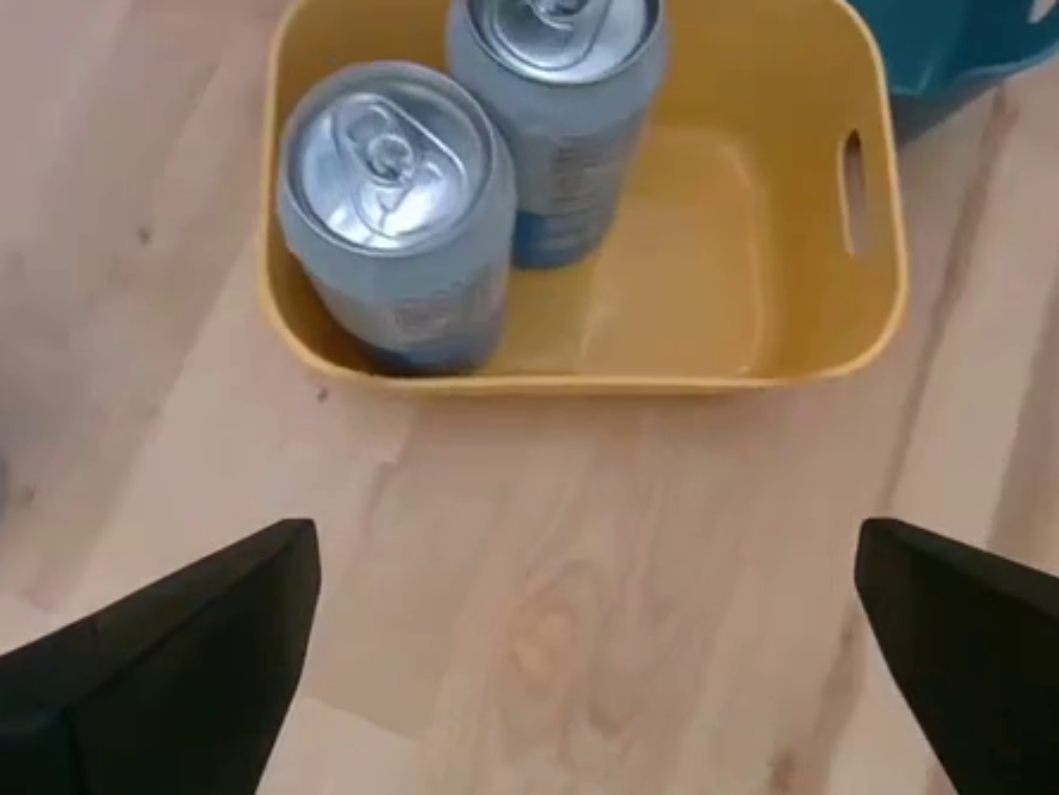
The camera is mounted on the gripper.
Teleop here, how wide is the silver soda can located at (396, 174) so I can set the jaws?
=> ~0.060 m
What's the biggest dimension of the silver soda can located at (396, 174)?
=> ~0.095 m
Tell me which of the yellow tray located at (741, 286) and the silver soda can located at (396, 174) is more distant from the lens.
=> the yellow tray
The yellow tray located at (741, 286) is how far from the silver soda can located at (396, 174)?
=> ~0.182 m
